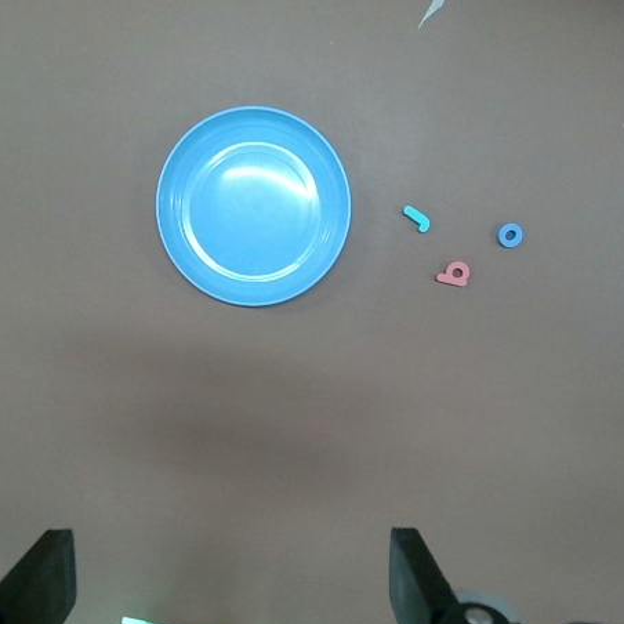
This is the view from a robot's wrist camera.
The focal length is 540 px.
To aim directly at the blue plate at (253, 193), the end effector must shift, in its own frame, up.
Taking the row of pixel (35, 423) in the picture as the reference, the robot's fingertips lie below it.
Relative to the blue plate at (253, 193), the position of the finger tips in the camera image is lower.
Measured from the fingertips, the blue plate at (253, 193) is 17 inches away.
